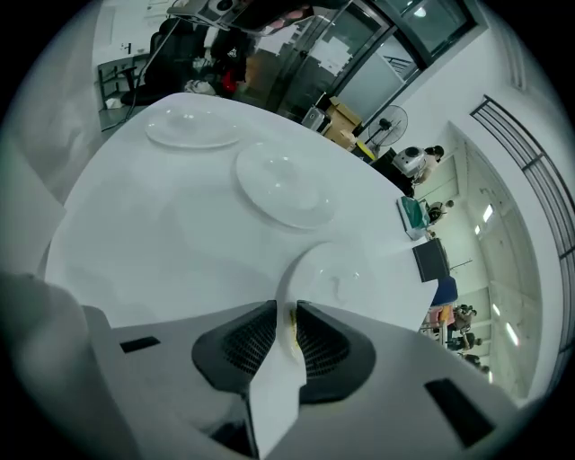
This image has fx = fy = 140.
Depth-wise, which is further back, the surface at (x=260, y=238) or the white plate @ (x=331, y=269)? the white plate @ (x=331, y=269)
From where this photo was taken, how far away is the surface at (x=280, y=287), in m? 0.123 meters
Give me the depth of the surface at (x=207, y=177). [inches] 5.3 inches
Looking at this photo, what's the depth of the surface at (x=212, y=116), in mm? 181 millimeters
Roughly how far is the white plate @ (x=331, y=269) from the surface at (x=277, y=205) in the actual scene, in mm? 102 millimeters
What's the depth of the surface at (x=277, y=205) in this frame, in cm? 15.9 centimeters
